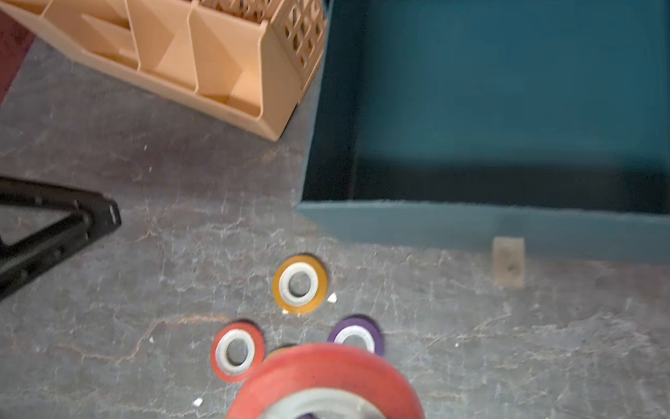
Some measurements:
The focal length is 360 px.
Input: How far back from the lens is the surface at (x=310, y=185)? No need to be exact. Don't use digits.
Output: seventeen centimetres
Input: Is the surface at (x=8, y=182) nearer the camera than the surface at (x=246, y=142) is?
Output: yes
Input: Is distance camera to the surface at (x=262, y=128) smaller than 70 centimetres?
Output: yes
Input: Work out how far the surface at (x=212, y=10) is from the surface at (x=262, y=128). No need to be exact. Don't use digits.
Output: ten centimetres
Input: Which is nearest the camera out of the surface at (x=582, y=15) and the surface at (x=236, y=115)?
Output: the surface at (x=582, y=15)
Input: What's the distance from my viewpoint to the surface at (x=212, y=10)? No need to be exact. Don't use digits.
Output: thirty-eight centimetres
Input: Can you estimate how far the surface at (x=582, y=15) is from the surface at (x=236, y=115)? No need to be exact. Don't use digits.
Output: thirty-two centimetres
